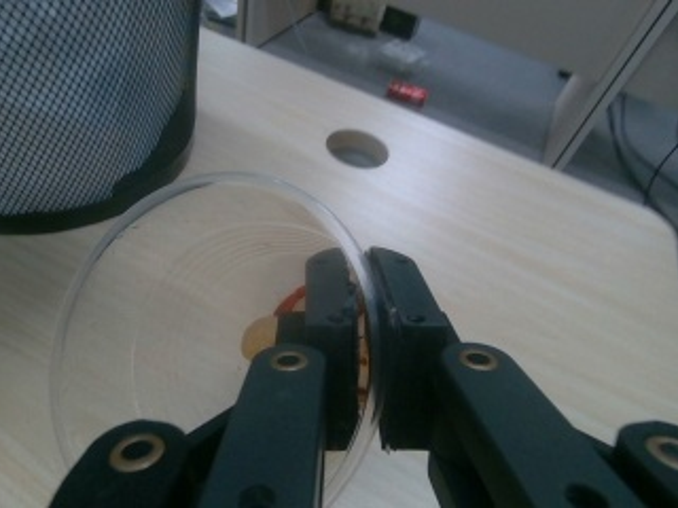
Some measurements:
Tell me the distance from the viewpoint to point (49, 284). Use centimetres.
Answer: 22 centimetres
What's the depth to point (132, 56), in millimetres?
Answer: 212 millimetres
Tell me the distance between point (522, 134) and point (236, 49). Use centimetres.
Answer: 152 centimetres
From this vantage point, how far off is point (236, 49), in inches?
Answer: 16 inches
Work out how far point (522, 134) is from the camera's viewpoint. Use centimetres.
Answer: 171 centimetres
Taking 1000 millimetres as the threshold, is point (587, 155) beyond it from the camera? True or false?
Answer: true
